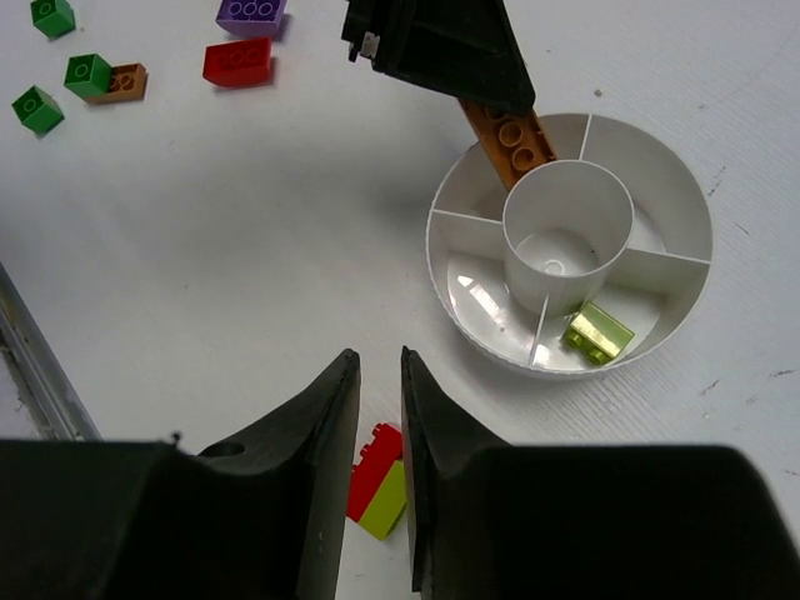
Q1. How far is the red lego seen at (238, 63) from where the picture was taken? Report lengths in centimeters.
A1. 43.2 centimeters

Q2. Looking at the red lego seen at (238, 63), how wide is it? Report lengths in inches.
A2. 1.5 inches

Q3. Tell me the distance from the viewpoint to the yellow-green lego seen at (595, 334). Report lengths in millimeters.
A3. 280 millimeters

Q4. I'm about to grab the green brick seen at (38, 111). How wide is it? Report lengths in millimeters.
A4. 37 millimeters

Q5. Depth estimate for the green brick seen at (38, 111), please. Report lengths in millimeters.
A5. 476 millimeters

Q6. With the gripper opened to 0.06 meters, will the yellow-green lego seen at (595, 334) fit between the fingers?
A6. Yes

